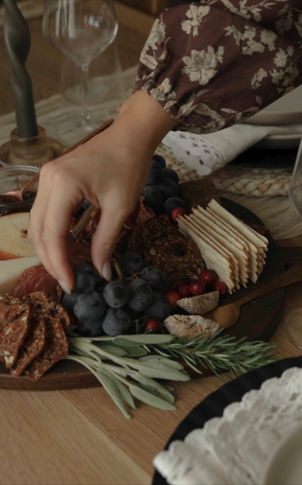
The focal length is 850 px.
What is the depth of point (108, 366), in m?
0.637
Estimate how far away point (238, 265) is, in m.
0.718
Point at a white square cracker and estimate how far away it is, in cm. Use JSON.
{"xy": [229, 241], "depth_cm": 73.0}
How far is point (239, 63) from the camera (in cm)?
66.1
